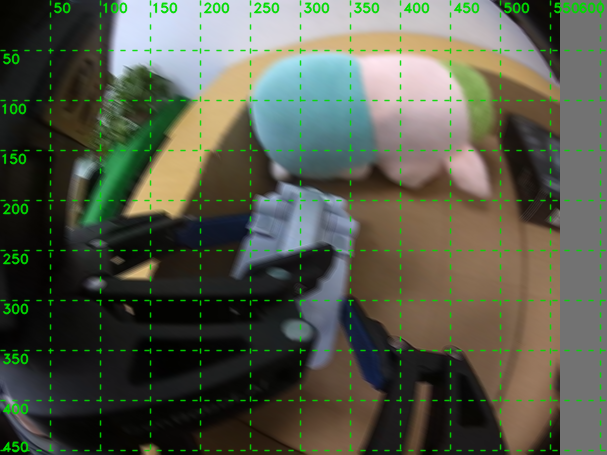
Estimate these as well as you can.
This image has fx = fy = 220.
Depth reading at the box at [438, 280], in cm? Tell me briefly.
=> Roughly 11.5 centimetres.
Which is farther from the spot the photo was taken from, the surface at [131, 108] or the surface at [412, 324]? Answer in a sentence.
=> The surface at [131, 108] is the more distant one.
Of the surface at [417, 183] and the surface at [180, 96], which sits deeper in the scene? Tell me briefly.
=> Farther: the surface at [180, 96]
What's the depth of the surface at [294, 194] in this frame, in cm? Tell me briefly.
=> About 14.4 centimetres from the camera.
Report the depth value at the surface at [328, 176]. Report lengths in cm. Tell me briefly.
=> 15.5 centimetres or so.
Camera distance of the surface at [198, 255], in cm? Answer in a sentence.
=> I'd say 14.5 centimetres.
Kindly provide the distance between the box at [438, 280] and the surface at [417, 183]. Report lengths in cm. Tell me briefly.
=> Around 7.6 centimetres.
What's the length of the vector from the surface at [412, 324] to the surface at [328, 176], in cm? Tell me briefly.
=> Roughly 12.3 centimetres in a straight line.
